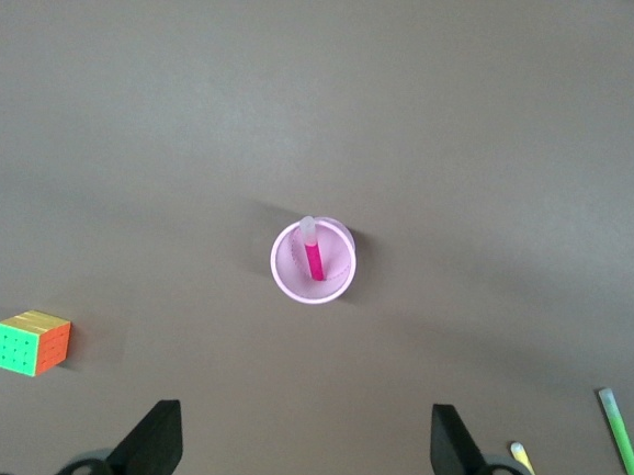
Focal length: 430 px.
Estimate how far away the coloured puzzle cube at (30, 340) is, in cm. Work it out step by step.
Physical span ≈ 8.7 cm
Endpoints: (23, 374), (37, 311)
Span in pixels = sqrt((37 - 23)^2 + (374 - 311)^2) = 65 px
Depth = focal length * physical span / span in pixels = 430 * 8.7 / 65 = 57.6 cm
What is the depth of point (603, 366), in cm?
53.7
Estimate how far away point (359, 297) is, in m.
0.55
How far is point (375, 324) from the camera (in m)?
0.55
